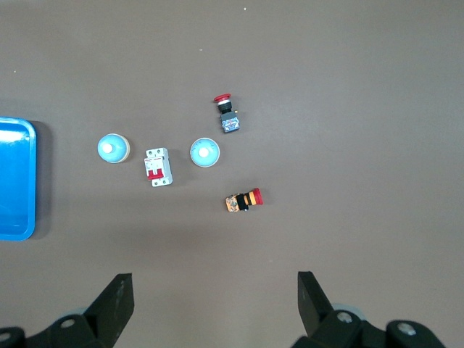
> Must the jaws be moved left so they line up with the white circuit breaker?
Yep.
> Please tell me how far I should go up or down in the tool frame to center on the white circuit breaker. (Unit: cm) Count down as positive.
-3.1
